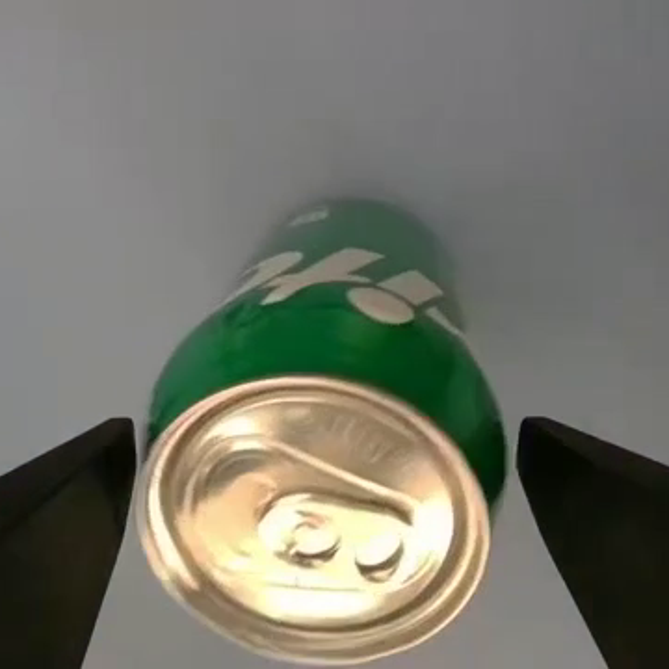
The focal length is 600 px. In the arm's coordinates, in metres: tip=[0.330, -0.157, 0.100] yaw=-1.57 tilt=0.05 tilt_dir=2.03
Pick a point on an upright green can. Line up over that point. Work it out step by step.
Upright green can: pixel (322, 428)
Spot straight below the gripper: (326, 444)
Offset right in the image: about -0.001 m
Offset up in the image: about 0.012 m
Image right, in the arm's axes = (cos(yaw), sin(yaw)) = (cos(-1.57), sin(-1.57)) = (0.001, -1.000)
Image up, in the arm's axes = (-sin(yaw), cos(yaw)) = (1.000, 0.001)
Move = offset right * image right + offset up * image up = -0.001 * (0.001, -1.000) + 0.012 * (1.000, 0.001) = (0.012, 0.001) m
Target = tip + move = (0.330, -0.157) + (0.012, 0.001) = (0.342, -0.156) m
Distance to move = sqrt(0.012^2 + 0.001^2) = 0.012 m
Lined up before the move (within 0.02 m)? 0.012 < 0.02, so yes
